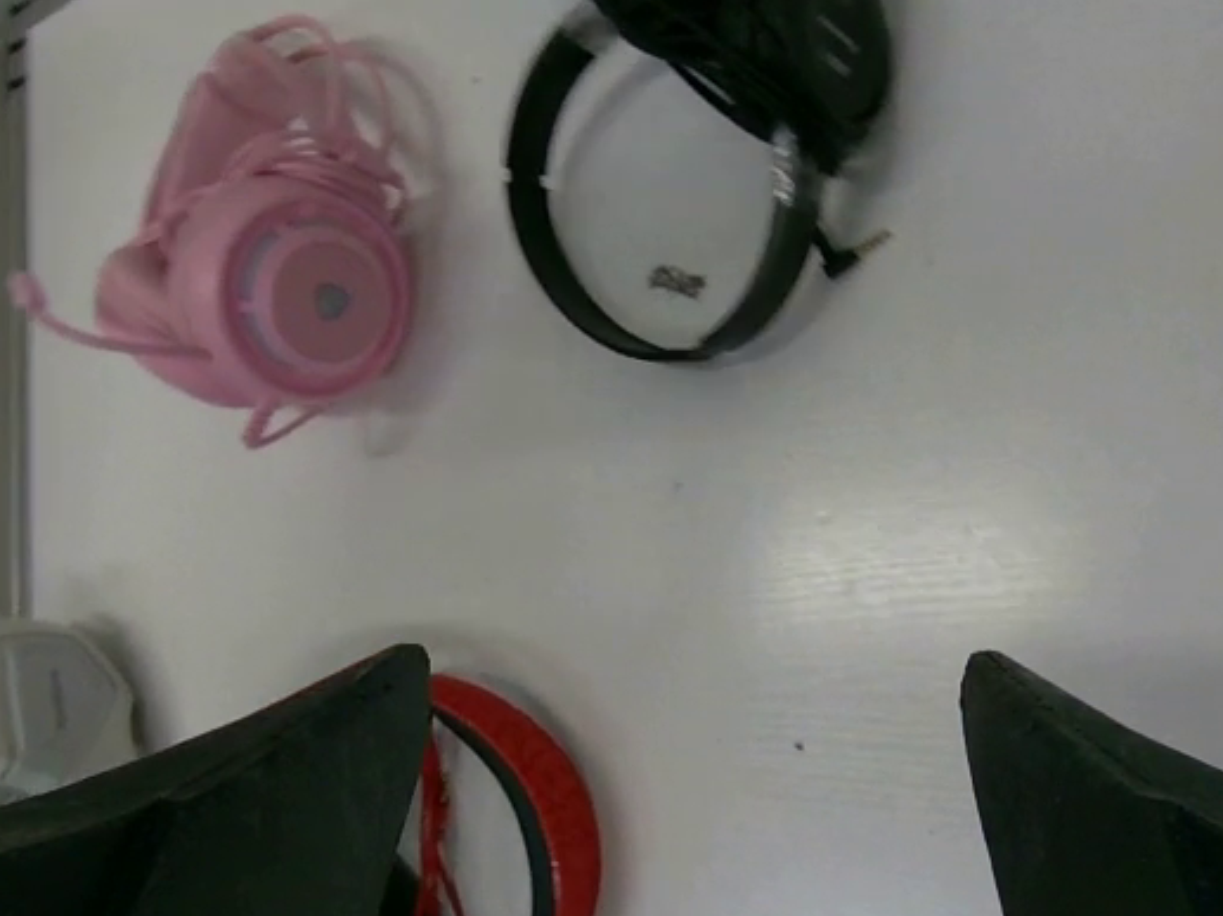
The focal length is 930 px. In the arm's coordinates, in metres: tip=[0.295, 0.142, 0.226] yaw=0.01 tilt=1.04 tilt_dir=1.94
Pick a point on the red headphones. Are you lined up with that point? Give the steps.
Red headphones: pixel (547, 794)
Spot straight below the gripper: (1013, 642)
Offset right in the image ≈ -0.181 m
Offset up in the image ≈ -0.065 m
Image right, in the arm's axes = (cos(yaw), sin(yaw)) = (cos(0.01), sin(0.01)) = (1.000, 0.010)
Image up, in the arm's axes = (-sin(yaw), cos(yaw)) = (-0.010, 1.000)
Move = offset right · image right + offset up · image up = -0.181 · (1.000, 0.010) + (-0.065) · (-0.010, 1.000) = (-0.180, -0.067) m
Target = tip + move = (0.295, 0.142) + (-0.180, -0.067) = (0.115, 0.075) m
Length of the move = √((-0.180)² + (-0.067)²) = 0.192 m
Lined up (within 0.02 m)? 0.192 ≥ 0.02, so no
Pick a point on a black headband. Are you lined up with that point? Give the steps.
Black headband: pixel (583, 36)
Spot straight below the gripper: (1013, 642)
Offset right in the image ≈ -0.153 m
Offset up in the image ≈ 0.243 m
Image right, in the arm's axes = (cos(yaw), sin(yaw)) = (cos(0.01), sin(0.01)) = (1.000, 0.010)
Image up, in the arm's axes = (-sin(yaw), cos(yaw)) = (-0.010, 1.000)
Move = offset right · image right + offset up · image up = -0.153 · (1.000, 0.010) + 0.243 · (-0.010, 1.000) = (-0.155, 0.241) m
Target = tip + move = (0.295, 0.142) + (-0.155, 0.241) = (0.140, 0.383) m
Length of the move = √((-0.155)² + 0.241²) = 0.287 m
Lined up (within 0.02 m)? 0.287 ≥ 0.02, so no
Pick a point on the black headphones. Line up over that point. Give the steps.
Black headphones: pixel (793, 62)
Spot straight below the gripper: (1013, 642)
Offset right in the image ≈ -0.051 m
Offset up in the image ≈ 0.193 m
Image right, in the arm's axes = (cos(yaw), sin(yaw)) = (cos(0.01), sin(0.01)) = (1.000, 0.010)
Image up, in the arm's axes = (-sin(yaw), cos(yaw)) = (-0.010, 1.000)
Move = offset right · image right + offset up · image up = -0.051 · (1.000, 0.010) + 0.193 · (-0.010, 1.000) = (-0.053, 0.192) m
Target = tip + move = (0.295, 0.142) + (-0.053, 0.192) = (0.242, 0.334) m
Length of the move = √((-0.053)² + 0.192²) = 0.199 m
Already lined up (within 0.02 m)? 0.199 ≥ 0.02, so no
